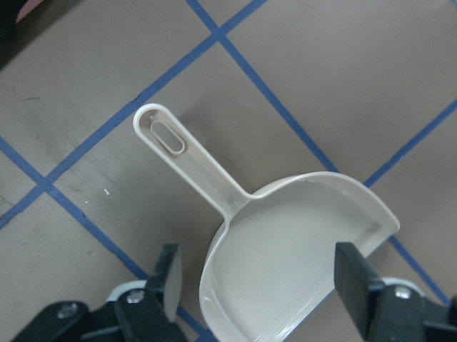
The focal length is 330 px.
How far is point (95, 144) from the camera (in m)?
0.34
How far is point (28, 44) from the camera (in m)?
0.33
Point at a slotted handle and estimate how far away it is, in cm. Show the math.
Position in the image: (158, 127)
Edges: (139, 109), (238, 208)
Size in pixels = sqrt((238 - 139)^2 + (208 - 109)^2) = 140 px
True size: about 14.9 cm
Depth = focal length * true size / size in pixels = 330 * 14.9 / 140 = 35.1 cm
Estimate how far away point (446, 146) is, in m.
0.40
